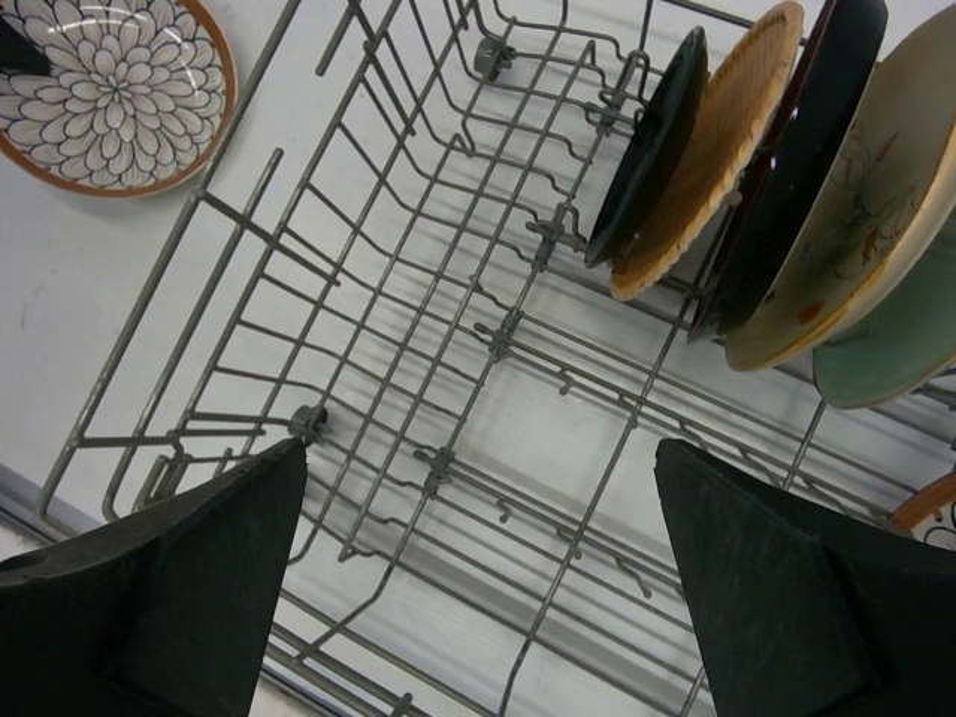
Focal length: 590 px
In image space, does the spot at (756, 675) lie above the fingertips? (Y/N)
N.
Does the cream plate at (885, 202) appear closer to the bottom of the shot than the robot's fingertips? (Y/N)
N.
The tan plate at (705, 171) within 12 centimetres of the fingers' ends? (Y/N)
N.
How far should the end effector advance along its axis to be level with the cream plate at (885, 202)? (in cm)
11.7 centimetres.
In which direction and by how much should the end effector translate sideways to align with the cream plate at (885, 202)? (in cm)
Right: 16.1 centimetres.
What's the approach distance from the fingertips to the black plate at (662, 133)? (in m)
0.206 metres.
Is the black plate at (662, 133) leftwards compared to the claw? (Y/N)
N.
